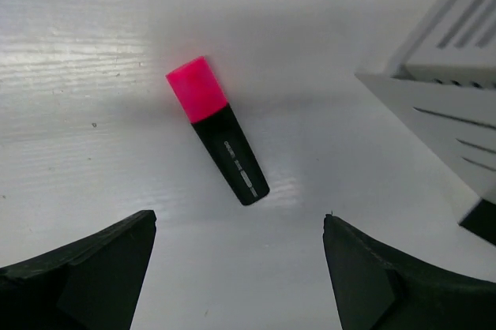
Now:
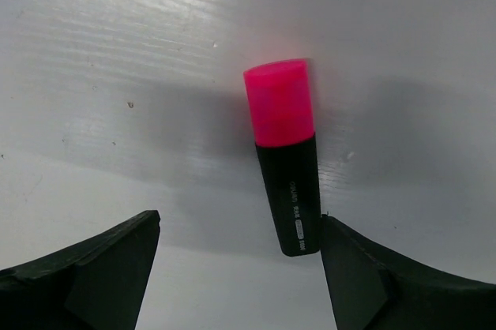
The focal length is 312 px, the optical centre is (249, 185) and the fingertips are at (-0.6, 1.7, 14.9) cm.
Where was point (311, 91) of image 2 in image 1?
[216, 76]
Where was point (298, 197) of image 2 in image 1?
[234, 153]
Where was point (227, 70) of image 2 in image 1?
[156, 80]
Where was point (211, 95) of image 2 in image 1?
[150, 100]
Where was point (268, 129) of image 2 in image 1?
[195, 108]
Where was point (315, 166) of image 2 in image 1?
[239, 127]
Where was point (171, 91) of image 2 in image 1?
[121, 106]
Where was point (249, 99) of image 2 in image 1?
[175, 92]
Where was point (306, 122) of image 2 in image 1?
[219, 96]
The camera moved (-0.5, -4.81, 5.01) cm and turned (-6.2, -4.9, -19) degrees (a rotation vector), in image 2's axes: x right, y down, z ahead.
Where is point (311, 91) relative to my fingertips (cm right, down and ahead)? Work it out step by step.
Same point in image 1: (216, 76)
Lens distortion: small
With the camera's turn undone = (216, 76) rotated by (6.2, 4.9, 19) degrees = (286, 36)
Shift in y = 36 − 91 = -55 px
Pixels from centre = 36 − 185 = -149 px
Depth = (focal length × move down − pixels from centre × move ahead) / shift = (312 × (-4.81) − (-149) × 5.01) / (-55) = (-1500.72 − (-746.49)) / (-55) = -754.23 / (-55) = 13.7 cm
Right of the camera = (x − centre x) × depth / focal length = (311 − 249) × 13.7 / 312 = 2.7 cm
Down from the camera = (y − centre y) × depth / focal length = (91 − 185) × 13.7 / 312 = -4.1 cm
From the fingertips = (right, down, depth) − fingertips = (2.7, -4.1, 13.7) − (-0.6, 1.7, 14.9) = (3.3, -5.8, -1.2) cm
Between the fingers? no
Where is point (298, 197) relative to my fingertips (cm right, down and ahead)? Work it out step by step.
Same point in image 1: (234, 153)
Lens distortion: small
With the camera's turn undone = (234, 153) rotated by (6.2, 4.9, 19) degrees = (277, 120)
Shift in y = 120 − 197 = -77 px
Pixels from centre = 120 − 185 = -65 px
Depth = (focal length × move down − pixels from centre × move ahead) / shift = (312 × (-4.81) − (-65) × 5.01) / (-77) = (-1500.72 − (-325.65)) / (-77) = -1175.07 / (-77) = 15.3 cm
Right of the camera = (x − centre x) × depth / focal length = (298 − 249) × 15.3 / 312 = 2.4 cm
Down from the camera = (y − centre y) × depth / focal length = (197 − 185) × 15.3 / 312 = 0.6 cm
From the fingertips = (right, down, depth) − fingertips = (2.4, 0.6, 15.3) − (-0.6, 1.7, 14.9) = (3.0, -1.1, 0.4) cm
Between the fingers? maybe
